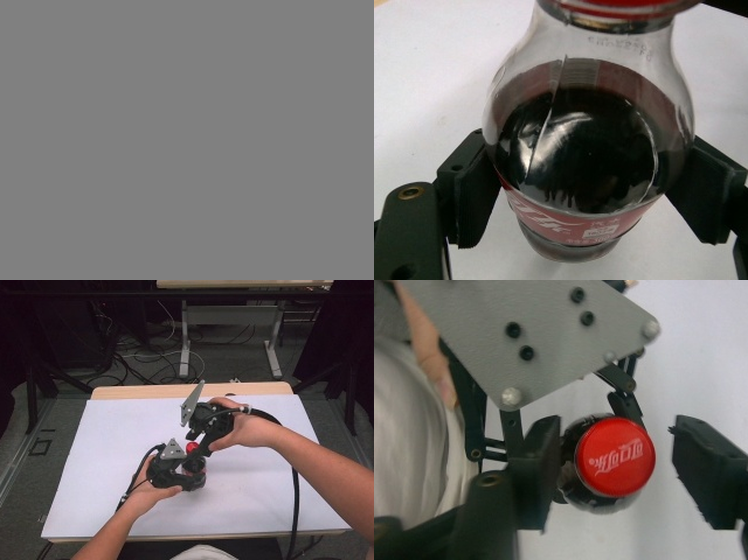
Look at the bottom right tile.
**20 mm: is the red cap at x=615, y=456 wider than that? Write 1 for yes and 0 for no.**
1

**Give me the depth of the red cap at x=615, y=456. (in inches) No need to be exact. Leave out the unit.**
4

